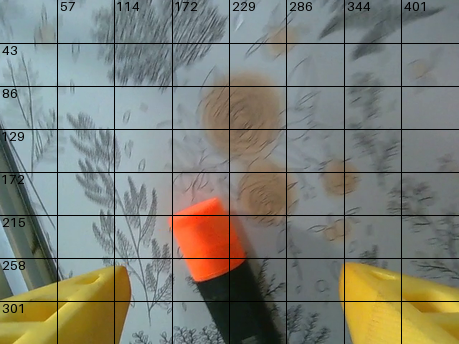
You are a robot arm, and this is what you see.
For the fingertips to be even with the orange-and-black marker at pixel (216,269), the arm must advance 1 inch.
